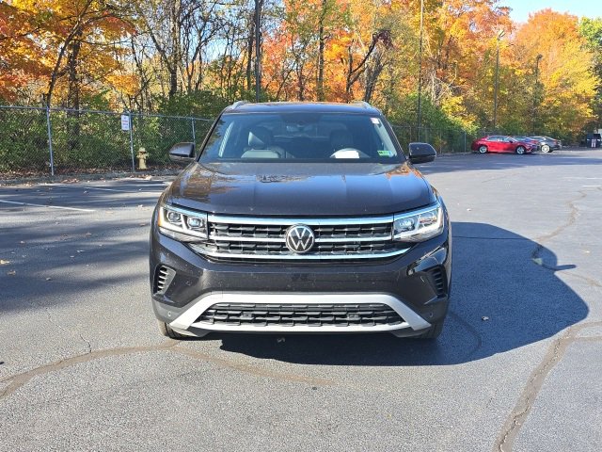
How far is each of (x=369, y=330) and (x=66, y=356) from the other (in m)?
2.04

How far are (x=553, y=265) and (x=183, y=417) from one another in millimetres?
4913

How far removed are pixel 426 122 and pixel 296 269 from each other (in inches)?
1590

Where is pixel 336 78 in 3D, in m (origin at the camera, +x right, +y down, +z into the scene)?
(2.45, -10.21, 36.84)

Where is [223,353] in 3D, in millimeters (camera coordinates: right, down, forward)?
(-534, 877, 3654)

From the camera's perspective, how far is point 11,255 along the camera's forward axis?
625 centimetres

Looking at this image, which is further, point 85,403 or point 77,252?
point 77,252

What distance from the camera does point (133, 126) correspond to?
63.6ft

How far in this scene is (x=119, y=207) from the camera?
1043 cm

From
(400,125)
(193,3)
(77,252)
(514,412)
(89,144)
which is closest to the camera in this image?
(514,412)

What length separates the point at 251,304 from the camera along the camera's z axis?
3.05 meters

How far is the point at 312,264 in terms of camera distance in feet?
10.1

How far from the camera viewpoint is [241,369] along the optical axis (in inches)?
134

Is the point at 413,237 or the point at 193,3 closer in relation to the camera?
the point at 413,237

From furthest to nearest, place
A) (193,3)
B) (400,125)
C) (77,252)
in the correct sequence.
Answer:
(400,125), (193,3), (77,252)

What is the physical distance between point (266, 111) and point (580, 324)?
331 centimetres

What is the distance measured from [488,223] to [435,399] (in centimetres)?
645

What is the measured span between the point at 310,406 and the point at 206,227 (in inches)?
47.0

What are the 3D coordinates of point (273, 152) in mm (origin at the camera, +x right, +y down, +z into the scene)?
(-235, -626, 4504)

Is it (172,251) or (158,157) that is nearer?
(172,251)

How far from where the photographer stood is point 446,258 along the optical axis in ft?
11.0

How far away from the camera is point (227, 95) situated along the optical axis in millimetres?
25703

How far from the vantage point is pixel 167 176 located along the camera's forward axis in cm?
1892
